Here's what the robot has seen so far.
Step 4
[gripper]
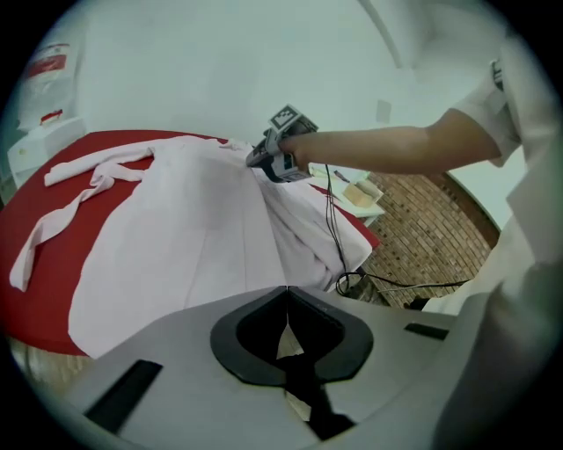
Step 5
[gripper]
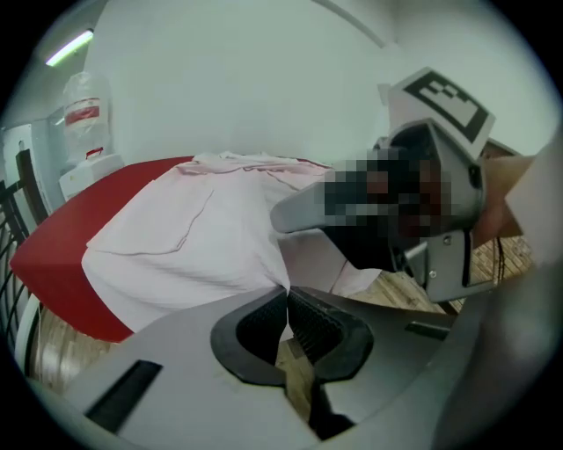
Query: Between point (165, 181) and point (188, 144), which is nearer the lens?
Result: Pretty sure it's point (165, 181).
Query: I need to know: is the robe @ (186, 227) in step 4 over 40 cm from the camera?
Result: No.
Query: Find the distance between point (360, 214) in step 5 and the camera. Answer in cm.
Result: Approximately 6.9 cm.
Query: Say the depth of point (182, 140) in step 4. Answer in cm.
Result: Somewhere near 35.7 cm.
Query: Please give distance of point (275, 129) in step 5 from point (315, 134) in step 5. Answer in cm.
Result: About 30.2 cm apart.
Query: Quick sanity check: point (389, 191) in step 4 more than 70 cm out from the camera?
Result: Yes.
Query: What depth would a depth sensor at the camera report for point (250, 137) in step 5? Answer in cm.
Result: Approximately 71.3 cm.
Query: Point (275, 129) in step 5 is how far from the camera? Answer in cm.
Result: Roughly 74.3 cm from the viewpoint.
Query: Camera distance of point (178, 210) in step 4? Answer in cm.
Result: 18.0 cm.
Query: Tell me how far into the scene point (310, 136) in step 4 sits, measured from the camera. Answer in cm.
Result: The depth is 22.9 cm.
